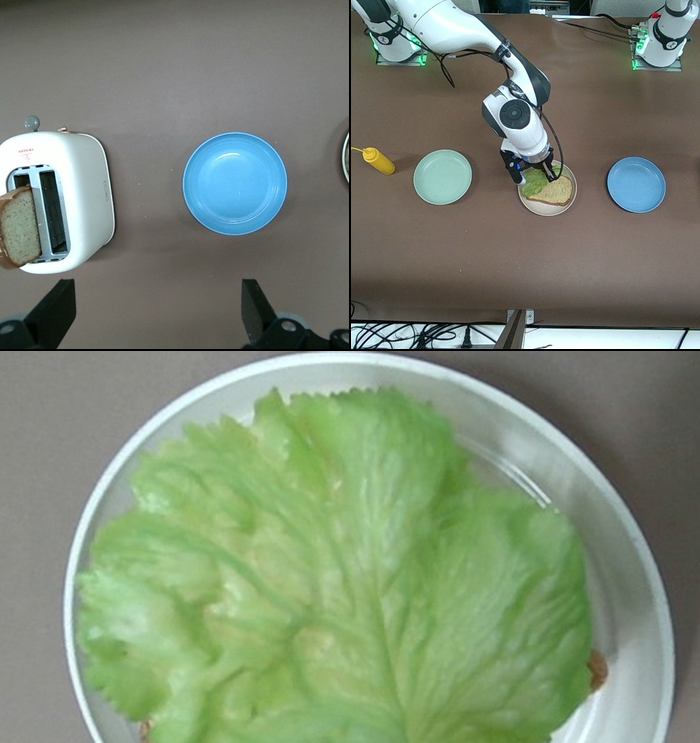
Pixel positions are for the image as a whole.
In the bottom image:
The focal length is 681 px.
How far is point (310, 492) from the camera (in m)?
0.138
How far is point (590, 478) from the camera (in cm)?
18.8
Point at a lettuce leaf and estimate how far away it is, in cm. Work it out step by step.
Pixel: (337, 628)
Endpoints: (104, 527), (558, 729)
Size in the image = sqrt((558 - 104)^2 + (729 - 527)^2) = 497 px
Actual size: about 10.6 cm
Distance = focal length * actual size / size in the image = 681 * 10.6 / 497 = 14.5 cm
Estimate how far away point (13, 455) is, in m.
0.245
